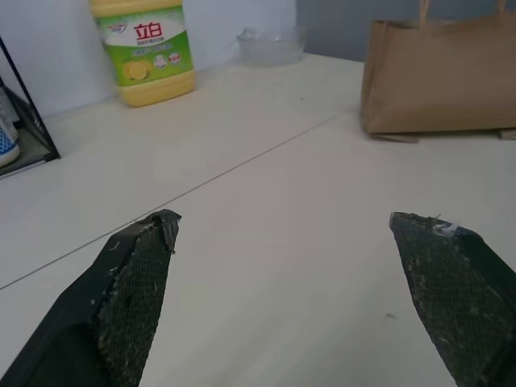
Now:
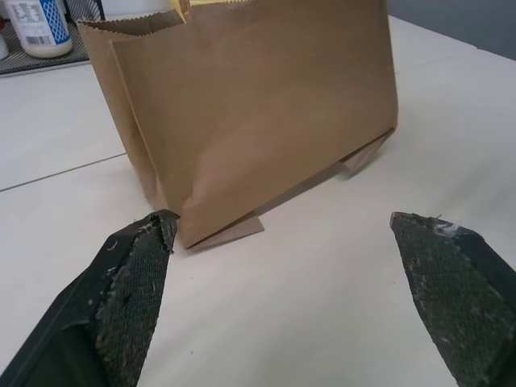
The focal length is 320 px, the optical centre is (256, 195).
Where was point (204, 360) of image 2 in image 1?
out of view
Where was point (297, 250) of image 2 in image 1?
[231, 340]
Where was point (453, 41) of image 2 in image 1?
hidden
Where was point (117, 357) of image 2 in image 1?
on the gripper
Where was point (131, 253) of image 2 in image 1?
on the gripper
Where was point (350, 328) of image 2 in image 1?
out of view
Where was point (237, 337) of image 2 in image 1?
out of view
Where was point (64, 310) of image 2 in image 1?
on the gripper
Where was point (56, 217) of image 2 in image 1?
out of view
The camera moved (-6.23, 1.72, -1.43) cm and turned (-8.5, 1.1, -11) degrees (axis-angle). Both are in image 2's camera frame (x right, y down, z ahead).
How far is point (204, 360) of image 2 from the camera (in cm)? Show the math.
Match in image 1: out of view, so can't triangulate
Estimated depth ≈ 16.3 cm
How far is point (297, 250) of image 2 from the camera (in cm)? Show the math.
Match in image 1: (231, 340)
Lens distortion: small
Corrected for the turn = (231, 340) rotated by (8.5, -1.1, 11) degrees = (205, 279)
Parallax in x = 205 - 297 = -92 px
Pixels from centre = 205 - 256 = -51 px
Depth = (focal length * move right - pixels from centre * move ahead) / parallax = (320 * (-6.23) - (-51) * (-1.43)) / (-92) = (-1993.6 - 72.93) / (-92) = -2066.53 / (-92) = 22.5 cm
